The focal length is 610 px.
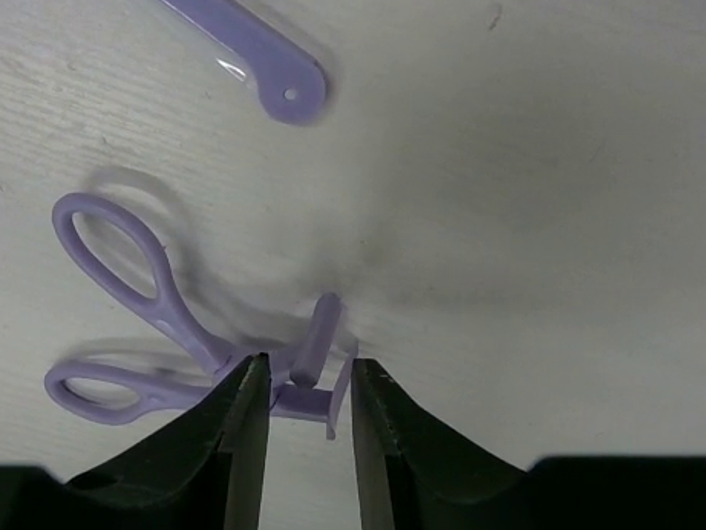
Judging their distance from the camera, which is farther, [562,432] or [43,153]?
[562,432]

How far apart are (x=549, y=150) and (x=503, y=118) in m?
0.014

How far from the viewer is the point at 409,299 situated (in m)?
0.166

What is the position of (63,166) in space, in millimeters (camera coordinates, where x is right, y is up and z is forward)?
(-73, 25, 147)

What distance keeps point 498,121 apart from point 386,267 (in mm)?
46

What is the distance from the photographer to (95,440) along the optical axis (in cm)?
19.9

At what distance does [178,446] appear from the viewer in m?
0.086

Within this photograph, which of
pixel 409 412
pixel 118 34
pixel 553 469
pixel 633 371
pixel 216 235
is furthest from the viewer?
pixel 633 371

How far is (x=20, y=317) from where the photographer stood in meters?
0.172

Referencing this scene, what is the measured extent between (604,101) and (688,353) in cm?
8.0

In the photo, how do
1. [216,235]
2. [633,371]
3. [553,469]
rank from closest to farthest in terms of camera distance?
[553,469] < [216,235] < [633,371]

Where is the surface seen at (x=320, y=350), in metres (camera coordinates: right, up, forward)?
(-0.008, -0.022, 0.156)

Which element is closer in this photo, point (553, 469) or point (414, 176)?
point (553, 469)

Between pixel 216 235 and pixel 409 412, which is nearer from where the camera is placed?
pixel 409 412

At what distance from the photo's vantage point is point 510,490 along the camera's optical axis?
0.039 m

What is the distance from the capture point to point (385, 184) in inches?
5.85

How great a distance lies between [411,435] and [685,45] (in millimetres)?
102

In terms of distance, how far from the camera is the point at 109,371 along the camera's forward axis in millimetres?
179

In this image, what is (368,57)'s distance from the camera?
0.133 metres

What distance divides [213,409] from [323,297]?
0.065 m

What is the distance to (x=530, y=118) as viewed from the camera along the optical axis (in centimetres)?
14.0

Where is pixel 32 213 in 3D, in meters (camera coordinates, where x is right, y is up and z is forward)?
(-0.085, 0.014, 0.154)

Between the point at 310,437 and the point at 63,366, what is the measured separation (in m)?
0.081
